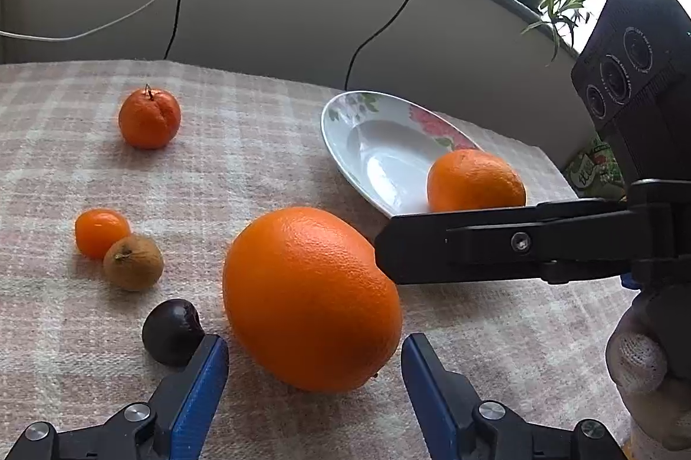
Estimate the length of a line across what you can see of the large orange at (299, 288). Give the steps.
True span ≈ 7.2 cm
Edge pixels: (245, 228), (377, 374)
Apparent span = √((377 − 245)² + (374 − 228)²) = 197 px
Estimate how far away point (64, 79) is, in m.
0.225
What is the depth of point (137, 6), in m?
0.317
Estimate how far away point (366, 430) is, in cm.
14.6
